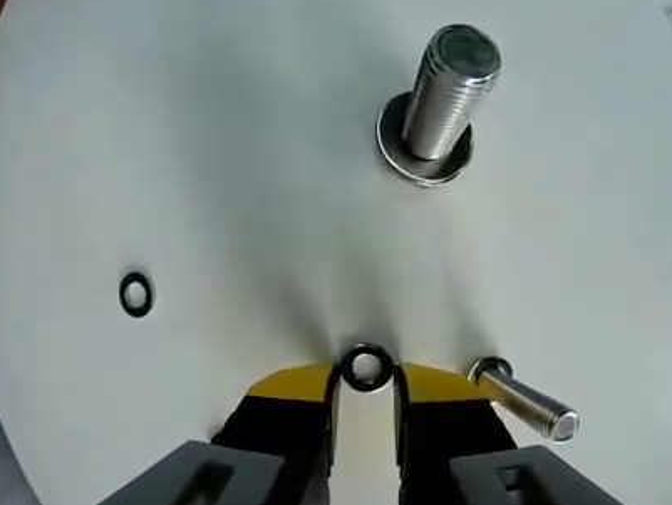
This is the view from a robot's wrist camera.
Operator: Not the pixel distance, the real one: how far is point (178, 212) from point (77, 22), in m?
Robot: about 0.181 m
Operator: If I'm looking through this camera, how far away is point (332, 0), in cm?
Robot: about 14.8 cm
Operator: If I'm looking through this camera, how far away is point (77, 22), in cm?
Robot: about 16.0 cm
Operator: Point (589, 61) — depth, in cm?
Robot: about 13.9 cm
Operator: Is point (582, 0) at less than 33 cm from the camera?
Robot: yep
